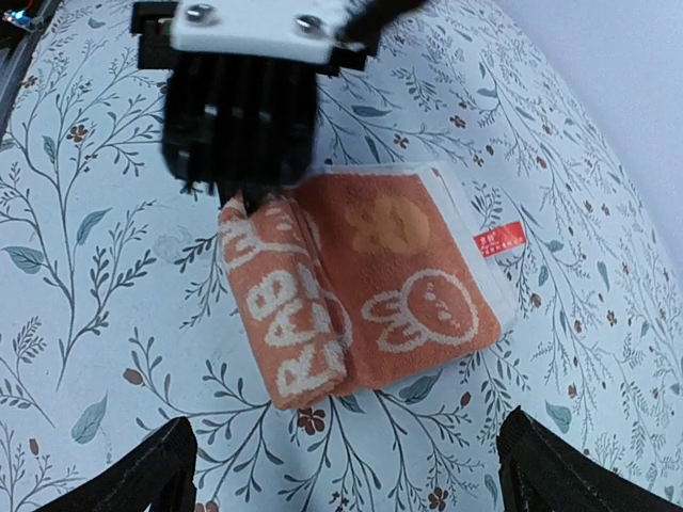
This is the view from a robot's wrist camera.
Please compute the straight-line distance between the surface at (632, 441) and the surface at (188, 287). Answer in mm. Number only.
374

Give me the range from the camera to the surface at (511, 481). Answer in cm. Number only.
8.2

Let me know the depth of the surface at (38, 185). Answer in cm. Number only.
17.0

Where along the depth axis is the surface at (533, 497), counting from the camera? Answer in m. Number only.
0.074

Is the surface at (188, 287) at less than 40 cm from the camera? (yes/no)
Yes

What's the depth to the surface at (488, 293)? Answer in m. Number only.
0.208

